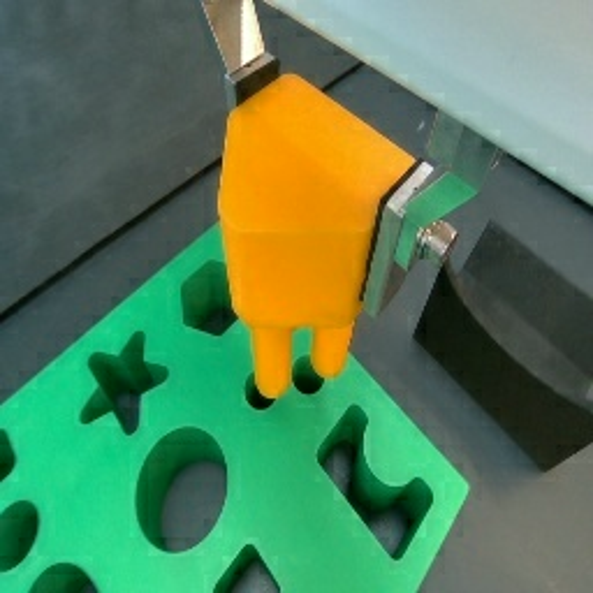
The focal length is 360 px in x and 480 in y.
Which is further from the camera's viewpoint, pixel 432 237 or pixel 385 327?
pixel 385 327

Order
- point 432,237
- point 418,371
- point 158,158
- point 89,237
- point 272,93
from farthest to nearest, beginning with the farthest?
point 158,158
point 89,237
point 418,371
point 272,93
point 432,237

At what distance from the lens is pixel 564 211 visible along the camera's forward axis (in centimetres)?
38.5

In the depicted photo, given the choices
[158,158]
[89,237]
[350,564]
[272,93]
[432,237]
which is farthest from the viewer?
[158,158]

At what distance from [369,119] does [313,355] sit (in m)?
0.339

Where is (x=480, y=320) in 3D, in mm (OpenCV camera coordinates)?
(134, 11, 253)

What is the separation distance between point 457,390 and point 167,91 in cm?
35.0

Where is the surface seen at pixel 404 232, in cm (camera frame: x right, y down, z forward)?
(3.6, -1.6, 11.3)

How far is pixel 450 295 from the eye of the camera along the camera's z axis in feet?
0.860

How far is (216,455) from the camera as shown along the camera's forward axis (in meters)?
0.243

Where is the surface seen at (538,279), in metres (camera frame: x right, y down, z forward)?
(0.213, -0.013, 0.308)

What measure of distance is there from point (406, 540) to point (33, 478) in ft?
0.732

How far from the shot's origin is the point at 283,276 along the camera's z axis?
0.128 meters

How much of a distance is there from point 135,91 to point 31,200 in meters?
0.122

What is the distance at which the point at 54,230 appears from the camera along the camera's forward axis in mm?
331

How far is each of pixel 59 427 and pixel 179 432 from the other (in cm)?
7.5

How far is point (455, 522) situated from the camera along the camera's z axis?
0.250 meters

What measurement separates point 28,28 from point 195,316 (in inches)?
8.85

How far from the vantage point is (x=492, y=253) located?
1.066 feet

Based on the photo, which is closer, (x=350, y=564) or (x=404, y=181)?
(x=404, y=181)

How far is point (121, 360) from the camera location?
0.830ft

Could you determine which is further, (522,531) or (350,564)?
(522,531)

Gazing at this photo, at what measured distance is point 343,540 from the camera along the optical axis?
7.85 inches
